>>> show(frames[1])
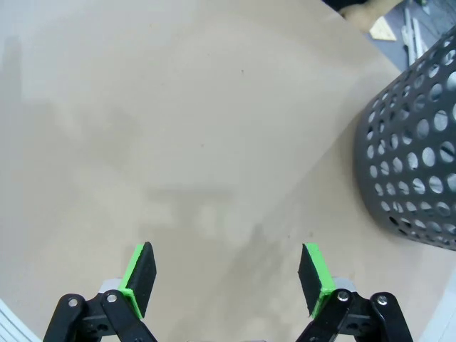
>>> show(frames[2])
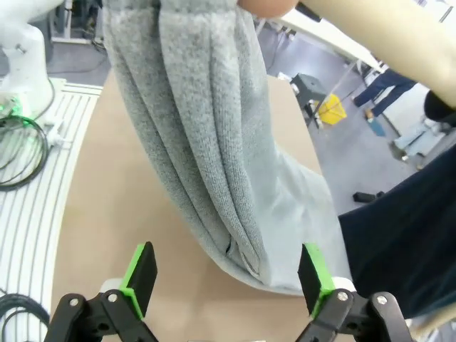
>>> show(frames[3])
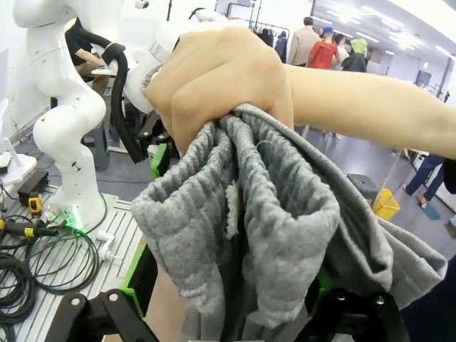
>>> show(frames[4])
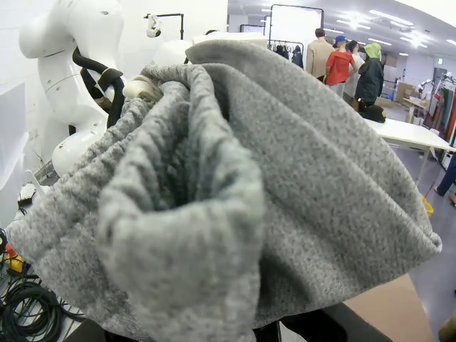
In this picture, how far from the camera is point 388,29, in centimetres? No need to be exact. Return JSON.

{"value_cm": 416}

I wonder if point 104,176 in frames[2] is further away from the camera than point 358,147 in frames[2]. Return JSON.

{"value": false}

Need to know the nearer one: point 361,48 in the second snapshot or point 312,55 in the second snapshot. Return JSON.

{"value": "point 361,48 in the second snapshot"}

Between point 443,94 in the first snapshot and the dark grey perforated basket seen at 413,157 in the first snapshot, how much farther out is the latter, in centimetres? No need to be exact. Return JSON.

{"value_cm": 4}

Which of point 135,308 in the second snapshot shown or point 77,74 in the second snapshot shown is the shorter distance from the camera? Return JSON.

{"value": "point 135,308 in the second snapshot shown"}

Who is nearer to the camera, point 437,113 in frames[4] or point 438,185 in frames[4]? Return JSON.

{"value": "point 438,185 in frames[4]"}

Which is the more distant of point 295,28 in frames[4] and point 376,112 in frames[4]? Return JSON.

{"value": "point 295,28 in frames[4]"}

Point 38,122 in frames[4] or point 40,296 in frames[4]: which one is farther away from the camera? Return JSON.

{"value": "point 38,122 in frames[4]"}

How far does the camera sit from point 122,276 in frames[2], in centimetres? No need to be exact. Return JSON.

{"value_cm": 37}

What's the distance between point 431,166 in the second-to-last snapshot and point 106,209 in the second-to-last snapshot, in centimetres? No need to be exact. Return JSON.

{"value_cm": 319}

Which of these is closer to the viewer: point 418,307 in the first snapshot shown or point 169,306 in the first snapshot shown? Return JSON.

{"value": "point 169,306 in the first snapshot shown"}

